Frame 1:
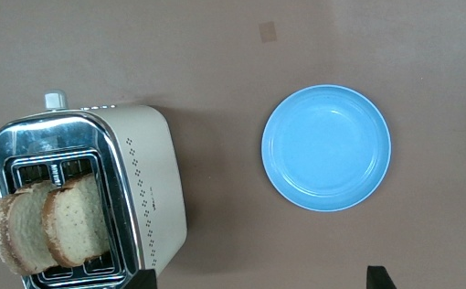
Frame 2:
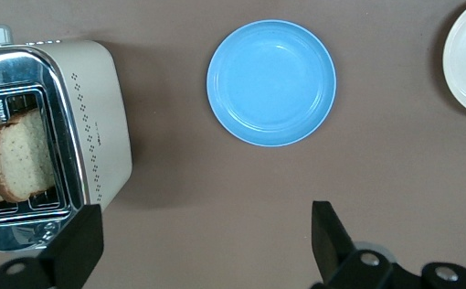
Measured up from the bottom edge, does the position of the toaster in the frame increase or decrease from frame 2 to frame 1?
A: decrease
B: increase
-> A
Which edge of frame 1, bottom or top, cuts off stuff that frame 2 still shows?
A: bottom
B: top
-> A
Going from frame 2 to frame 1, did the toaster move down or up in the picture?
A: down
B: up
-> A
